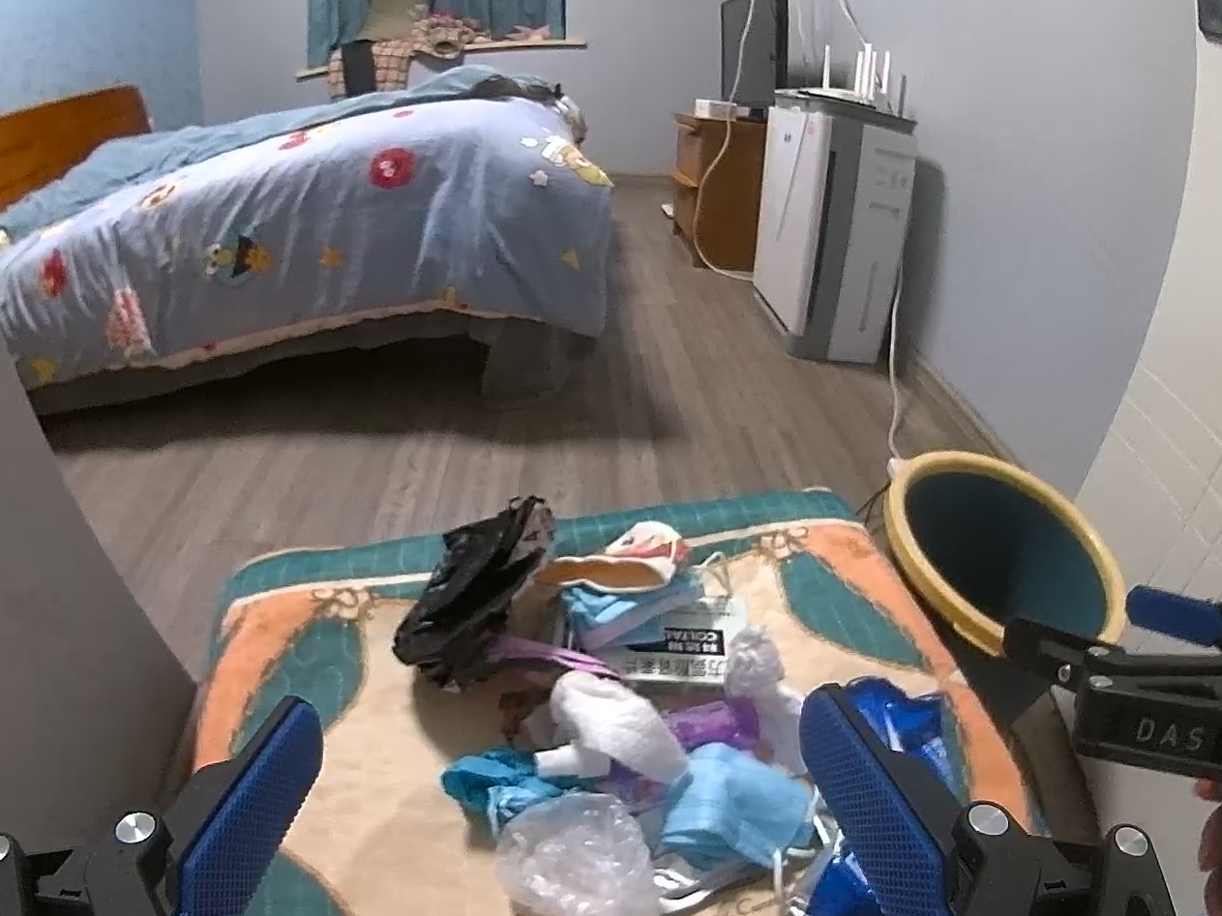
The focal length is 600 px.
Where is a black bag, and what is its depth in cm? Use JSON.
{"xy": [458, 615], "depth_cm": 33.2}
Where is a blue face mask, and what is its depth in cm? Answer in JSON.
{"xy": [732, 807], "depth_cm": 26.2}
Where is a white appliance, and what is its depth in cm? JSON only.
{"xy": [840, 161], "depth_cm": 93.3}
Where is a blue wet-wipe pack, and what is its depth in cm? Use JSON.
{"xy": [834, 899], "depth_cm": 22.2}
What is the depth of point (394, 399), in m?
1.09
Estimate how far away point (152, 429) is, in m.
1.05
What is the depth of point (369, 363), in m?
1.21
